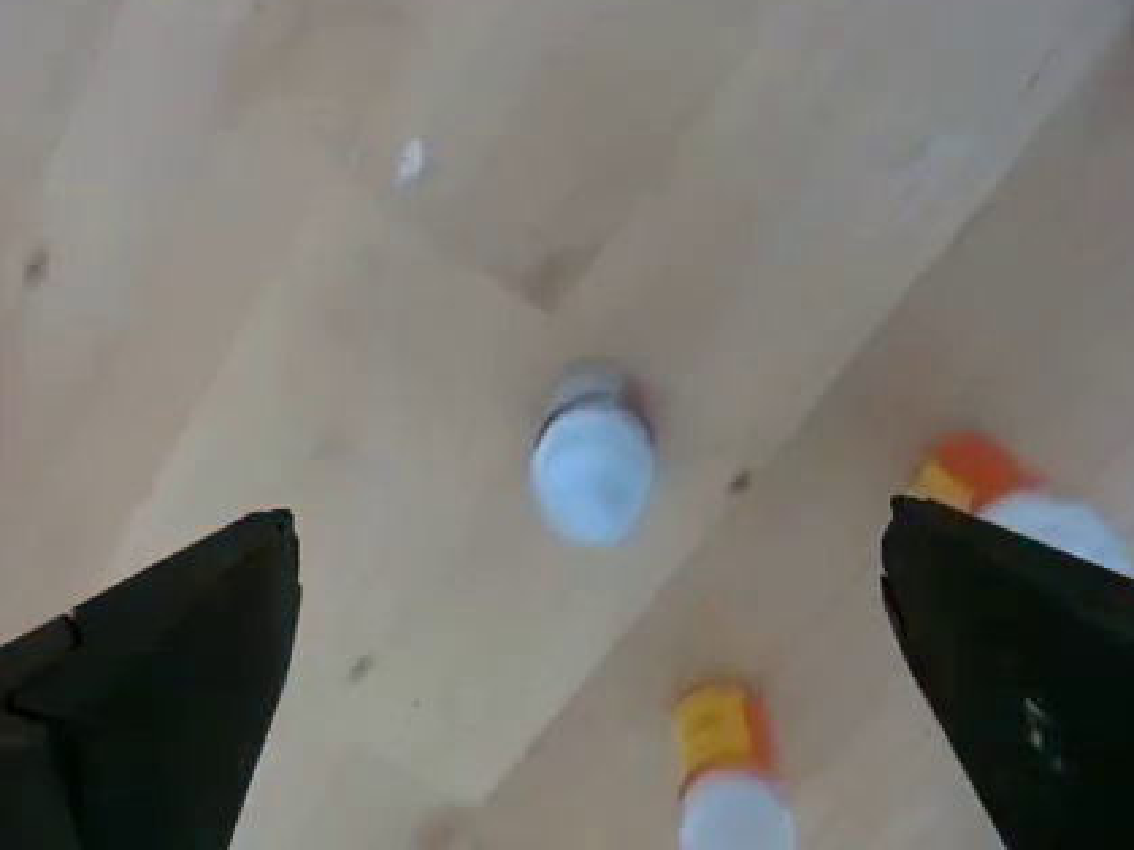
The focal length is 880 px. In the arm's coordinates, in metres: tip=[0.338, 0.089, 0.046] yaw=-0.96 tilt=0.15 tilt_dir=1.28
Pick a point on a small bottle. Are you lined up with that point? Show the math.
Small bottle: at (591, 461)
Where the gripper would land: (586, 482)
Gap right in the image ≈ 0.001 m
Gap up in the image ≈ 0.003 m
Image right, in the arm's axes = (cos(yaw), sin(yaw)) = (cos(-0.96), sin(-0.96)) = (0.574, -0.819)
Image up, in the arm's axes = (-sin(yaw), cos(yaw)) = (0.819, 0.574)
Move = gap right × image right + gap up × image up = 0.001 × (0.574, -0.819) + 0.003 × (0.819, 0.574) = (0.003, 0.001) m
Target = tip + move = (0.338, 0.089) + (0.003, 0.001) = (0.341, 0.090) m
Length of the move = √(0.003² + 0.001²) = 0.003 m
Lined up (within 0.02 m)? 0.003 < 0.02, so yes
